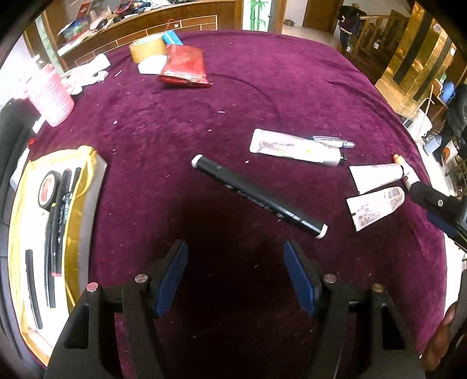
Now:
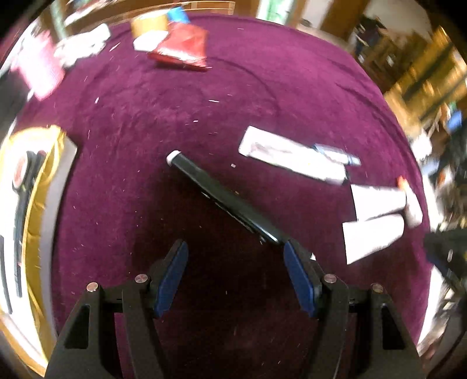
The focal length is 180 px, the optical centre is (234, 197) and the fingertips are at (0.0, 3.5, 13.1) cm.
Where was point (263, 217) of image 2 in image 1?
[278, 199]
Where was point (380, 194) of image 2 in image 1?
[377, 170]
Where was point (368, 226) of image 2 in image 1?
[370, 198]
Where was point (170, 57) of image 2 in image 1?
[177, 78]
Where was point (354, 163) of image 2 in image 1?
[348, 146]
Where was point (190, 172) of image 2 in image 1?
[213, 170]
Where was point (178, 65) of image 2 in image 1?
[184, 84]
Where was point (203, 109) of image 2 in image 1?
[214, 119]
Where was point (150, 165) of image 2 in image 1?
[178, 169]
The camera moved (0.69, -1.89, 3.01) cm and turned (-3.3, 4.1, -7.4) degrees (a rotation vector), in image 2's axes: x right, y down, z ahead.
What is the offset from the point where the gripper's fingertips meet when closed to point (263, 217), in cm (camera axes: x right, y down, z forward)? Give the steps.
Match in image 1: (278, 199)
Lens distortion: small
Corrected for the turn = (278, 199) rotated by (3.3, -4.1, 7.4) degrees = (265, 193)
Shift in y = 193 - 217 = -24 px
Pixels from centre = 193 - 197 = -4 px
Depth = (focal length · move down - pixels from centre · move ahead) / shift = (180 · (-1.89) - (-4) · 3.01) / (-24) = (-340.2 - (-12.04)) / (-24) = -328.16 / (-24) = 13.7 cm
Right of the camera = (x - centre x) · depth / focal length = (263 - 234) · 13.7 / 180 = 2.2 cm
Down from the camera = (y - centre y) · depth / focal length = (217 - 197) · 13.7 / 180 = 1.5 cm
From the fingertips = (right, down, depth) - fingertips = (2.2, 1.5, 13.7) - (0.0, 3.5, 13.1) = (2.2, -2.0, 0.6) cm
If I closed now, would that point be between the fingertips? maybe
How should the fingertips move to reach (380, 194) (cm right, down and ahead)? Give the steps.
Match in image 1: (377, 170)
Lens distortion: too large to triangulate
Depth ≈ 16.4 cm
Right of the camera ≈ 17.6 cm
Down from the camera ≈ -0.3 cm
From the fingertips = (right, down, depth) - fingertips = (17.6, -0.3, 16.4) - (0.0, 3.5, 13.1) = (17.6, -3.8, 3.3) cm
If I closed now, would that point be between the fingertips? no
